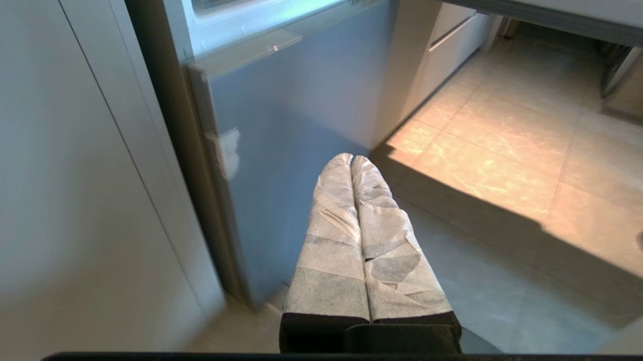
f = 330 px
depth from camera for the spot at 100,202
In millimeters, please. About 463 millimeters.
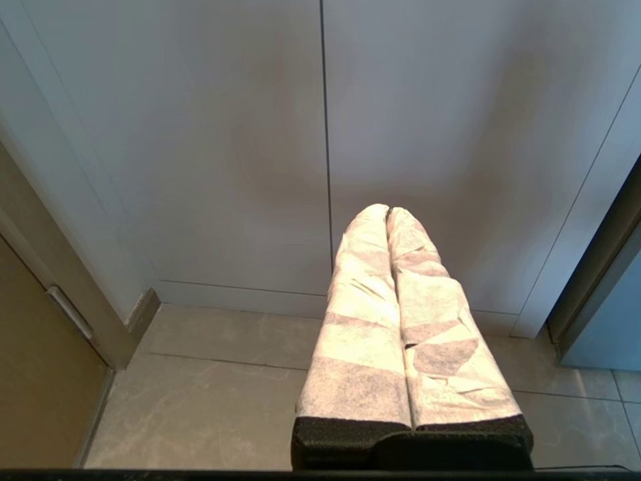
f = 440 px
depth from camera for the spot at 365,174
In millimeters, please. About 800 millimeters.
